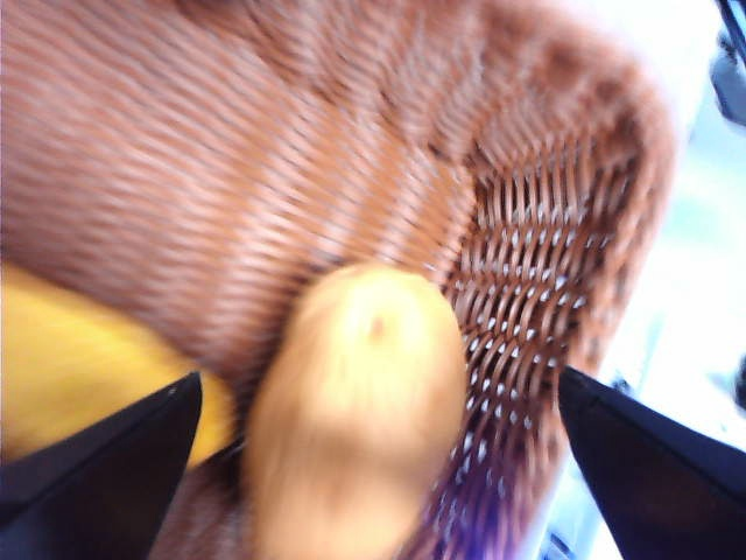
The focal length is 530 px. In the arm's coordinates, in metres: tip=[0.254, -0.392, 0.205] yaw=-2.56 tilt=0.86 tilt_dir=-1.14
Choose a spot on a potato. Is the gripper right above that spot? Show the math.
Potato: at (356, 403)
Going straight down, the gripper lands at: (354, 434)
Error right in the picture ≈ 0.000 m
Error up in the picture ≈ 0.011 m
Picture right, in the arm's axes = (cos(yaw), sin(yaw)) = (cos(-2.56), sin(-2.56)) = (-0.836, -0.549)
Picture up, in the arm's axes = (-sin(yaw), cos(yaw)) = (0.549, -0.836)
Move = error right × picture right + error up × picture up = 0.000 × (-0.836, -0.549) + 0.011 × (0.549, -0.836) = (0.006, -0.009) m
New position = tip + move = (0.254, -0.392) + (0.006, -0.009) = (0.260, -0.401) m
Distance to move = √(0.006² + (-0.009)²) = 0.011 m
Lined up (within 0.02 m)? 0.011 < 0.02, so yes
